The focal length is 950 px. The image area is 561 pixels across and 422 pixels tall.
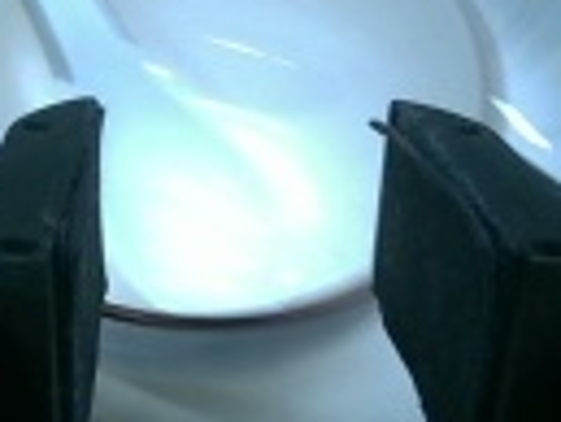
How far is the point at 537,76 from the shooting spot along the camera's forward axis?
26.2 centimetres

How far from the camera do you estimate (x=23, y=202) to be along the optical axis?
0.080 metres

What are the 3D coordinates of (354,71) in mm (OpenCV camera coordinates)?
(16, -32, 217)

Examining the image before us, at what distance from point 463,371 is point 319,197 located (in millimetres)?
141

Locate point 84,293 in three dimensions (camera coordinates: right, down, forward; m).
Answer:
(-0.018, 0.008, 0.086)

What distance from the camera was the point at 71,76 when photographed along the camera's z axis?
0.656ft

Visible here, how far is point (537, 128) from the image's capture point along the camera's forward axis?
0.257 m

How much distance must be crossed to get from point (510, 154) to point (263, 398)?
124 mm

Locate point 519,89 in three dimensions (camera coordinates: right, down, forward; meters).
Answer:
(0.064, -0.033, 0.263)

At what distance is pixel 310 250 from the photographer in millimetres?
218

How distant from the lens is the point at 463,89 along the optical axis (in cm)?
19.2

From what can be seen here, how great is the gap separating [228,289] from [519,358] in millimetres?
133

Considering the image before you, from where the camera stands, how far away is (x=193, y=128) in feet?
0.708

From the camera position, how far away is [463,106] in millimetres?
190

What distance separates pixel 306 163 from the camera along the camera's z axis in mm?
225
